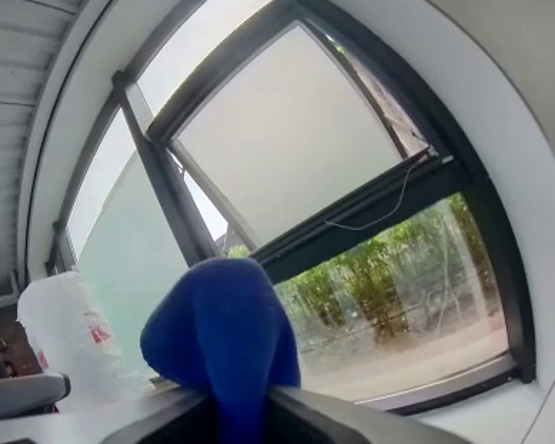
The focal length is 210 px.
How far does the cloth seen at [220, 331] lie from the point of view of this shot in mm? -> 84
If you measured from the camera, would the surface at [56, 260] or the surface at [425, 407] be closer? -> surface at [425, 407]
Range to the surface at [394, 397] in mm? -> 580
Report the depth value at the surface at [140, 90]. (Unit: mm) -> 1142
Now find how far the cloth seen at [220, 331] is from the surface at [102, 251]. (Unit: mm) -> 1756
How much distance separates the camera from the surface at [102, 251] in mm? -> 1284
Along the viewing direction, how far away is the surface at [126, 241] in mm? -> 1146
